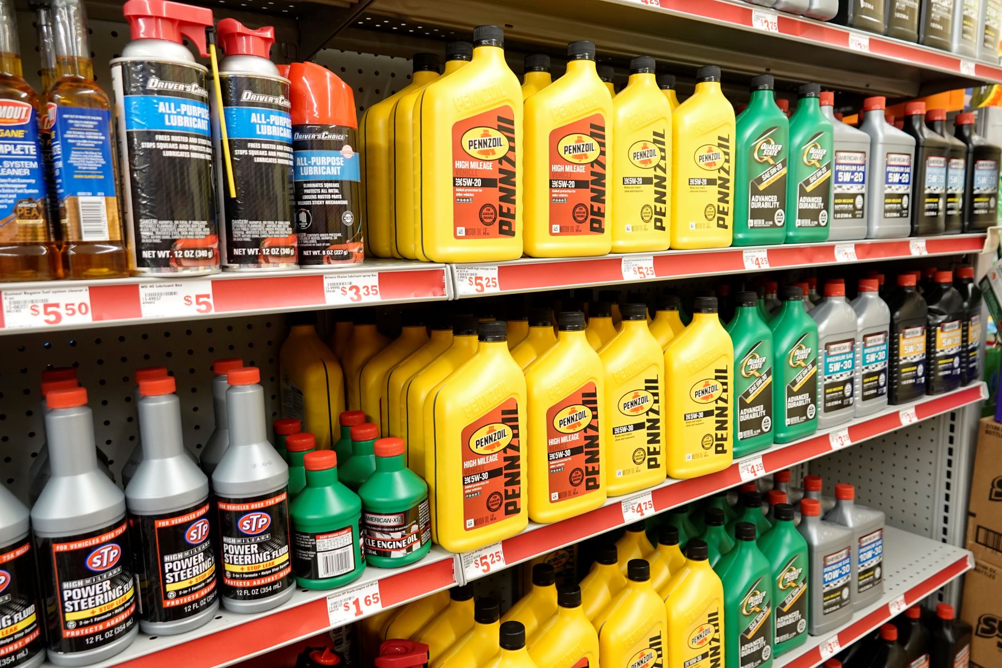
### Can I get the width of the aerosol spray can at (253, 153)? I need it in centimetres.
6.4

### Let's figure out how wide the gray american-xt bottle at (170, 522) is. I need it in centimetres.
6.6

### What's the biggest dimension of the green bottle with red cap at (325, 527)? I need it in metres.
0.131

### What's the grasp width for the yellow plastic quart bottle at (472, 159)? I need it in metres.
0.100

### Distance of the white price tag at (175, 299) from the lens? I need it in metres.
0.646

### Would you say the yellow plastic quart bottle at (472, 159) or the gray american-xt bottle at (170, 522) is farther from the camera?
yellow plastic quart bottle

